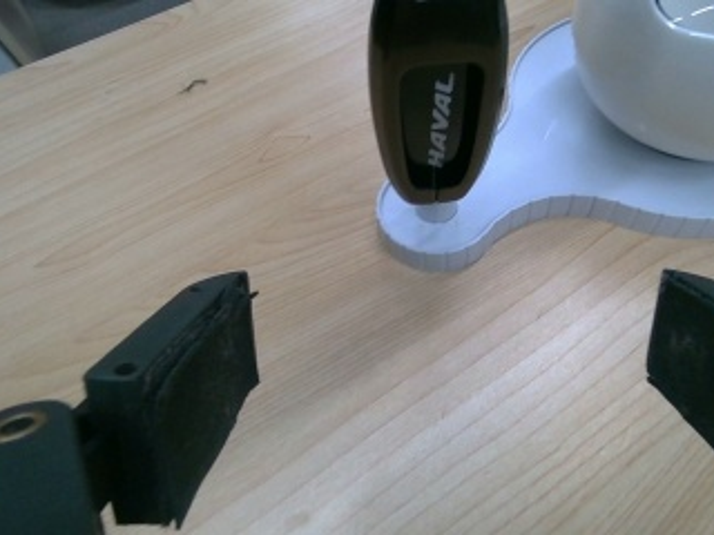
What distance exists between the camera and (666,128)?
0.625ft

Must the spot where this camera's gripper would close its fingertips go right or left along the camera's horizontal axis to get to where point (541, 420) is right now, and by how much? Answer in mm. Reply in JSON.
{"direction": "right", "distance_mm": 53}

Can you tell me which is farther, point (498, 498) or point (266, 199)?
point (266, 199)

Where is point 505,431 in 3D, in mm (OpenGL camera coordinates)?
(58, -64, -184)

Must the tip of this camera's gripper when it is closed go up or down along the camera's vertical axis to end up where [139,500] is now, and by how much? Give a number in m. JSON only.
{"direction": "down", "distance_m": 0.025}

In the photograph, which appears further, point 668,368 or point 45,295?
point 45,295

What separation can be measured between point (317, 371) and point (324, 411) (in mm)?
18

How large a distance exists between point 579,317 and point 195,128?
0.24 meters

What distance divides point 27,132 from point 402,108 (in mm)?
283

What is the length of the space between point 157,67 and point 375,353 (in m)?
0.26

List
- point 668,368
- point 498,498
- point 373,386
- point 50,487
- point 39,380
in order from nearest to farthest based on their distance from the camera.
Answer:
point 50,487 < point 668,368 < point 498,498 < point 373,386 < point 39,380

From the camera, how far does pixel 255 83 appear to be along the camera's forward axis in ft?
1.04

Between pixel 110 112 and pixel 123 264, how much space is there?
0.12 metres

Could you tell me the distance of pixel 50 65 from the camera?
0.35m

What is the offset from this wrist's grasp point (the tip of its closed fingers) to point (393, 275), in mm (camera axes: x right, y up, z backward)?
(-2, 4, -116)

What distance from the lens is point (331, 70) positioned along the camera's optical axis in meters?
0.31

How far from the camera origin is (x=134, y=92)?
32.7cm

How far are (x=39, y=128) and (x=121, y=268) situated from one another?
137 mm

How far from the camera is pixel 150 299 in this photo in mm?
241

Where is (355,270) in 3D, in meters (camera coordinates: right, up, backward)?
(0.000, -0.002, -0.233)

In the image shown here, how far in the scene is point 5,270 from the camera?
262 millimetres

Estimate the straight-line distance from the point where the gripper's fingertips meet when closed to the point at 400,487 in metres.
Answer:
0.10

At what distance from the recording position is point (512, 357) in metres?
0.20

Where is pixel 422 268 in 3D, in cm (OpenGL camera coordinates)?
(3.1, -0.1, -22.6)

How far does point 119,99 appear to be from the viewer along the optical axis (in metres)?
0.33

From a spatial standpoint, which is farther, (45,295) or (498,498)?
(45,295)

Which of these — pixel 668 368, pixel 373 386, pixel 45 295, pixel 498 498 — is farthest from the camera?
pixel 45 295
